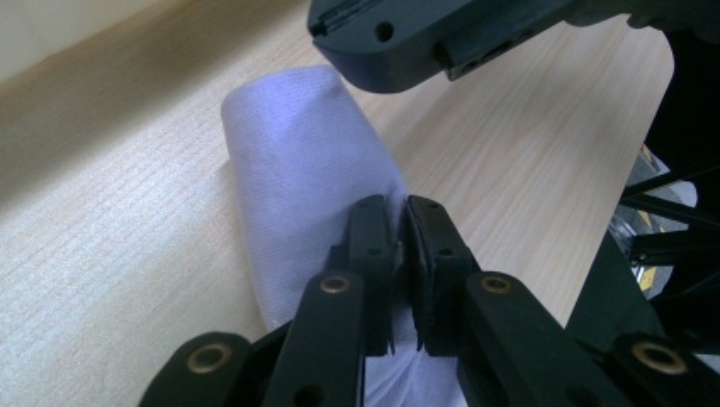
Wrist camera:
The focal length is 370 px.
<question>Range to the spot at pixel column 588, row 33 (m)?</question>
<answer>0.220m</answer>
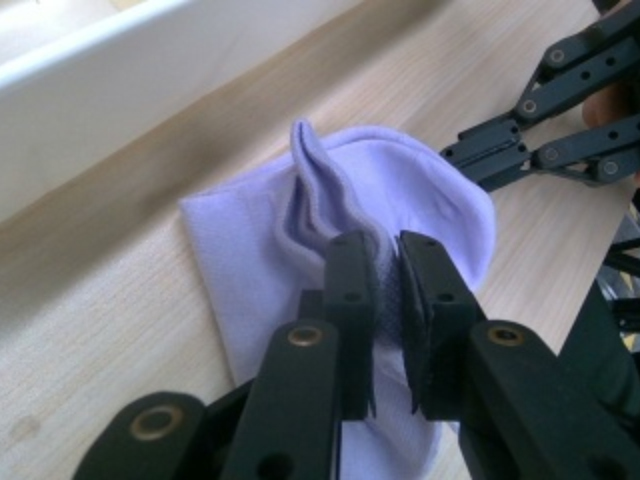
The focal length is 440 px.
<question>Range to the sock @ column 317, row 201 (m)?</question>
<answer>0.125m</answer>
